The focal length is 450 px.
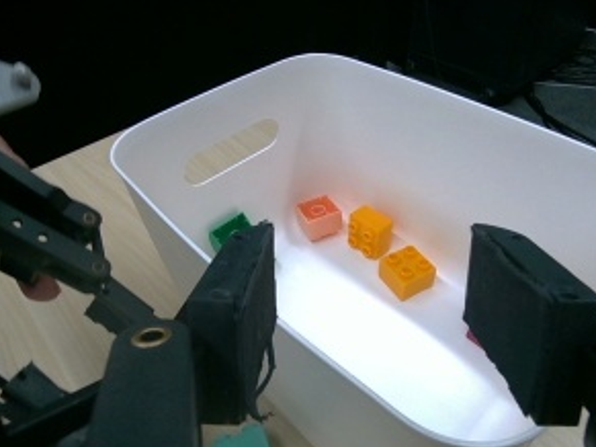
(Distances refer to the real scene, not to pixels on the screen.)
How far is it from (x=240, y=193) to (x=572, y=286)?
298mm

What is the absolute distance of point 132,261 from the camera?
0.40 m

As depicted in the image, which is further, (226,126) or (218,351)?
(226,126)

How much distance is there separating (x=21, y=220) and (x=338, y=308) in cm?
22.0

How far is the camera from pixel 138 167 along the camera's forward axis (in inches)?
10.99

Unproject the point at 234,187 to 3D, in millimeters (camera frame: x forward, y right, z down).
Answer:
(346, -48, -27)

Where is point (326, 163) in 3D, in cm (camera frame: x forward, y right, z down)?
(37.7, 2.5, -5.1)

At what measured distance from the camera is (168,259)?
0.27m

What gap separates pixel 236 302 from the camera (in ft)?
0.22

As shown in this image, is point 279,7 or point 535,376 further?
point 279,7

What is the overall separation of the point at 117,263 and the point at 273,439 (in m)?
0.21

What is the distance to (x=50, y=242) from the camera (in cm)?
18.0

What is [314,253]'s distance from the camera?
0.38 meters

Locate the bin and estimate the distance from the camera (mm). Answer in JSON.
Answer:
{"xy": [556, 144], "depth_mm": 233}

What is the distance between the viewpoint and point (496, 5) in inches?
58.87

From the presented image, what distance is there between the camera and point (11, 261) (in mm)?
199

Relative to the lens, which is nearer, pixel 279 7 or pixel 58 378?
pixel 58 378

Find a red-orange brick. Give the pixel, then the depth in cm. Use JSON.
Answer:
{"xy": [320, 216], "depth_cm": 37.7}

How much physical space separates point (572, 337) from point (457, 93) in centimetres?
190.9

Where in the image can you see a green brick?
(230, 230)
